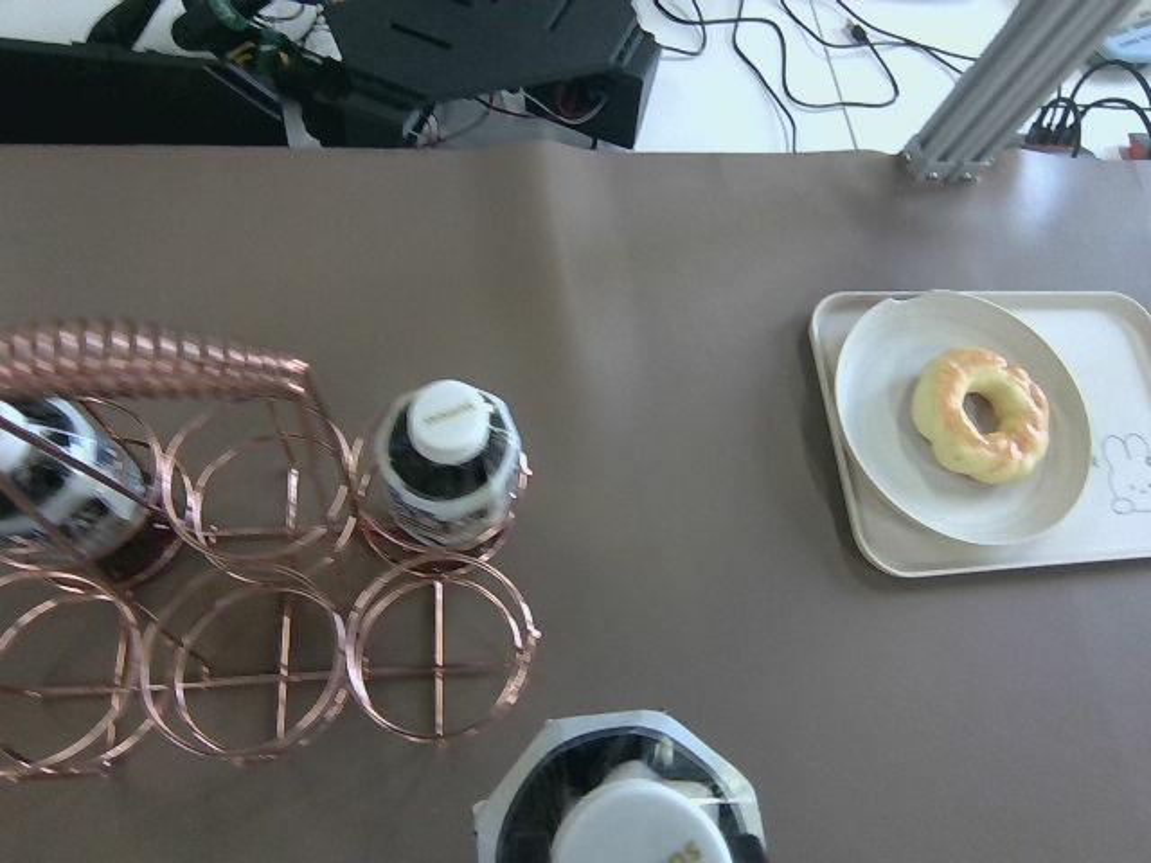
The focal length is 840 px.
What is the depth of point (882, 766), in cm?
51.4
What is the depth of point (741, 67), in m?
0.834
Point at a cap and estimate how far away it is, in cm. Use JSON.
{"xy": [450, 418], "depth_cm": 39.2}
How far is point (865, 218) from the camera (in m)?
0.662
